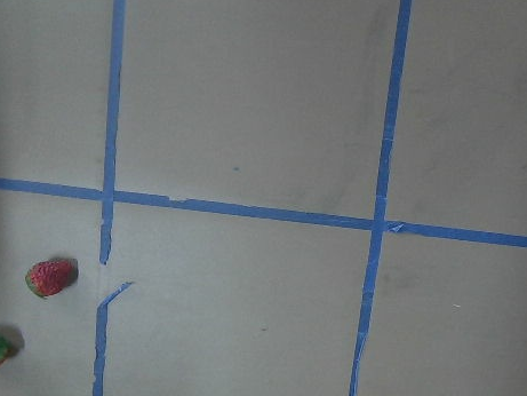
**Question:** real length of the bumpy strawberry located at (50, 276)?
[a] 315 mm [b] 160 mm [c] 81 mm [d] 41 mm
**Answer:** d

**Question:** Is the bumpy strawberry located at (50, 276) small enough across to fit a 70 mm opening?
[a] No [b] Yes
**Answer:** b

